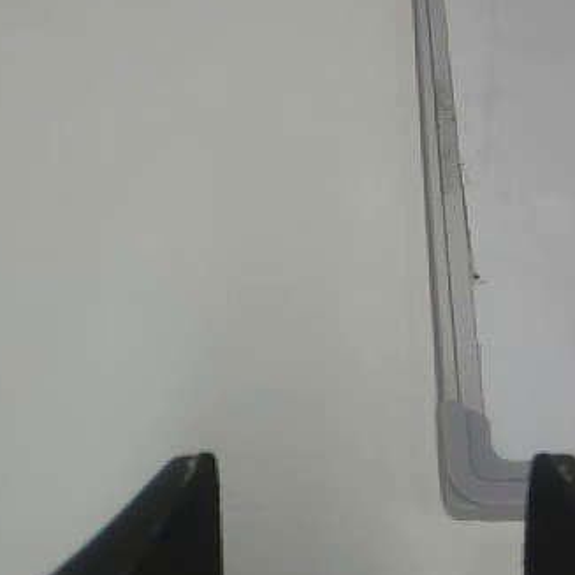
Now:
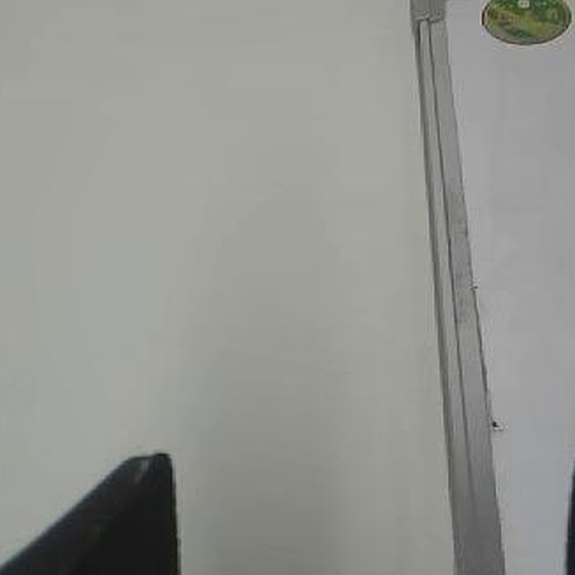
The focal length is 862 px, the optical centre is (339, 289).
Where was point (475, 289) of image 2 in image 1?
[461, 165]
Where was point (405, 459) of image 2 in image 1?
[391, 308]
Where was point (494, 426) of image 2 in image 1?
[476, 278]
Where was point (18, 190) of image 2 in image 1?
[29, 85]
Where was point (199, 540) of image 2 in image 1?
[197, 374]
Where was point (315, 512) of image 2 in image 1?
[306, 351]
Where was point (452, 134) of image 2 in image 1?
[443, 36]
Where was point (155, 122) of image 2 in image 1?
[160, 27]
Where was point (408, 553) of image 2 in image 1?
[393, 384]
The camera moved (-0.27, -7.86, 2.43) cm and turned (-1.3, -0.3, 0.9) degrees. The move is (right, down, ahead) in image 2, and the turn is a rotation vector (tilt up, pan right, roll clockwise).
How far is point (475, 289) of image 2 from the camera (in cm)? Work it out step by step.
Match in image 1: (461, 165)
Lens distortion: small
With the camera's turn undone = (461, 165) rotated by (1.3, 0.3, -0.9) degrees = (464, 143)
Disparity in y = 143 − 289 = -146 px
Pixels from centre = 143 − 289 = -146 px
Depth = (focal length × move down − pixels from centre × move ahead) ÷ disparity = (862 × (-7.86) − (-146) × 2.43) ÷ (-146) = (-6775.32 − (-354.78)) ÷ (-146) = -6420.54 ÷ (-146) = 44.0 cm
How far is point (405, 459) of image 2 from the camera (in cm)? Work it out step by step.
Match in image 1: (391, 308)
Lens distortion: small
With the camera's turn undone = (391, 308) rotated by (1.3, 0.3, -0.9) degrees = (396, 288)
Disparity in y = 288 − 459 = -171 px
Pixels from centre = 288 − 289 = -1 px
Depth = (focal length × move down − pixels from centre × move ahead) ÷ disparity = (862 × (-7.86) − (-1) × 2.43) ÷ (-171) = (-6775.32 − (-2.43)) ÷ (-171) = -6772.89 ÷ (-171) = 39.6 cm
